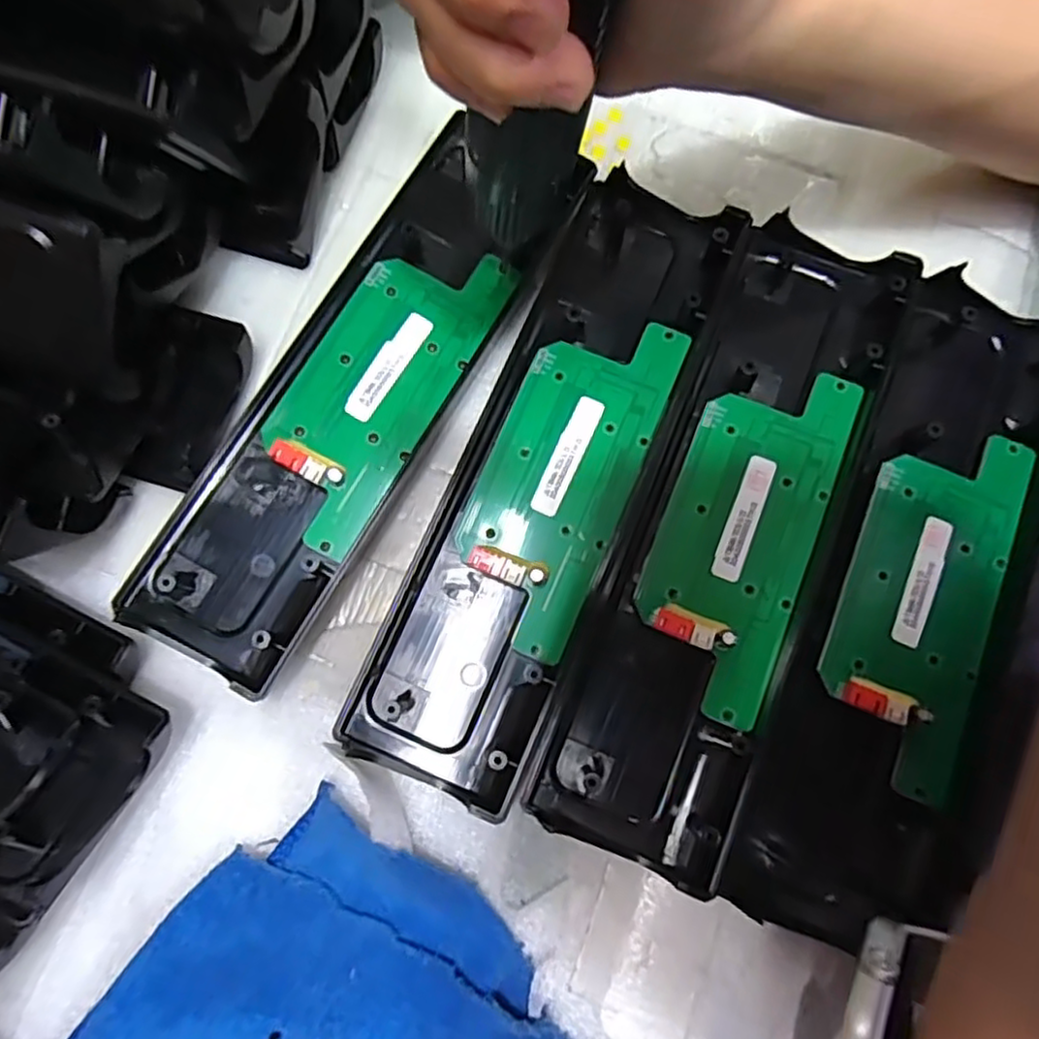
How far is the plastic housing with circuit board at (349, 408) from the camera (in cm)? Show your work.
Edge pixels: (582, 161), (231, 688)
Actual span ~ 25.0 cm
Apparent span = sqrt((582 - 231)**2 + (688 - 161)**2) = 633 px
Focal length ~ 690 px
Depth = focal length * actual span / apparent span = 690 * 25.0 / 633 = 27.3 cm
